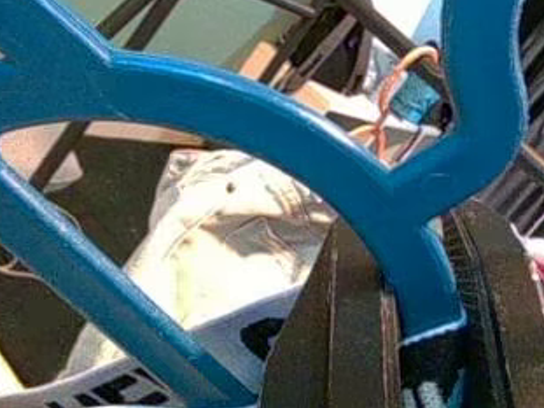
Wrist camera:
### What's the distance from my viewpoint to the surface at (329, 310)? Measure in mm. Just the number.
77

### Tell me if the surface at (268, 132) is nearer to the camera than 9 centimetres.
Yes

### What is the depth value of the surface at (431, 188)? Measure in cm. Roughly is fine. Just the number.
7

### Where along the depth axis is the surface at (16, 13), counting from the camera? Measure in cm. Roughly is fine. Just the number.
7

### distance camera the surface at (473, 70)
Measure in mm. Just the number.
66

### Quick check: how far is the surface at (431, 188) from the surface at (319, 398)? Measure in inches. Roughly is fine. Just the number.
1

